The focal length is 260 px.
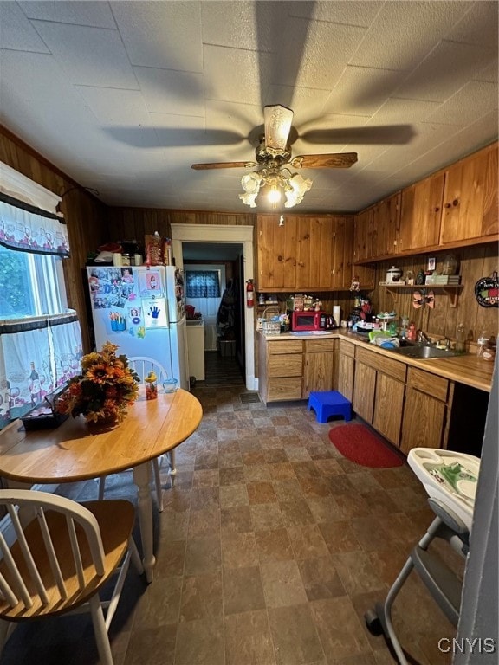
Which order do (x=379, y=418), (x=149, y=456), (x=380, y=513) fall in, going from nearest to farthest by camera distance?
(x=149, y=456) → (x=380, y=513) → (x=379, y=418)

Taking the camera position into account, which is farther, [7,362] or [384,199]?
[384,199]

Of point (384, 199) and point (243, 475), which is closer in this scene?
point (243, 475)

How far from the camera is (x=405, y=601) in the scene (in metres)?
1.23

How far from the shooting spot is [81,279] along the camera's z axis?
8.25ft

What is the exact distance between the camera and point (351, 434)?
8.48ft

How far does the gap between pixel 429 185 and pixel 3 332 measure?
3.18 meters

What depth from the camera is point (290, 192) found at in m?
1.71

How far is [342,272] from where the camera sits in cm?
334

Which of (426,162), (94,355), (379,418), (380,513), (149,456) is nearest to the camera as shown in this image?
(149,456)

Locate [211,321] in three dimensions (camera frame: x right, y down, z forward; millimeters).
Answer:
(-850, -244, 5879)

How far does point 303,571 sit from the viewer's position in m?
1.36

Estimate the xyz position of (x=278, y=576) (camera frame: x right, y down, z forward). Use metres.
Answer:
(0.15, 1.25, 1.33)

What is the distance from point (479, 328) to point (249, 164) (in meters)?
2.16

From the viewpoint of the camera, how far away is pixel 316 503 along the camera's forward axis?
69.8 inches

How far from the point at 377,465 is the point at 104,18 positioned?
117 inches

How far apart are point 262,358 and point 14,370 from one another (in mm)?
2349

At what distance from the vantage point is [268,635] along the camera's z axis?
1112mm

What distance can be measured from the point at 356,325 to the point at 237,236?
1.86 metres

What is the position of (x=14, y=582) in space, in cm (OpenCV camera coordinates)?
(-79, 84, 87)

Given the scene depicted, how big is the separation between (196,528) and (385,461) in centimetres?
158

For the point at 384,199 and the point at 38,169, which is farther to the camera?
the point at 384,199

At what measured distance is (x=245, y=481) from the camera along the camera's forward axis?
198cm
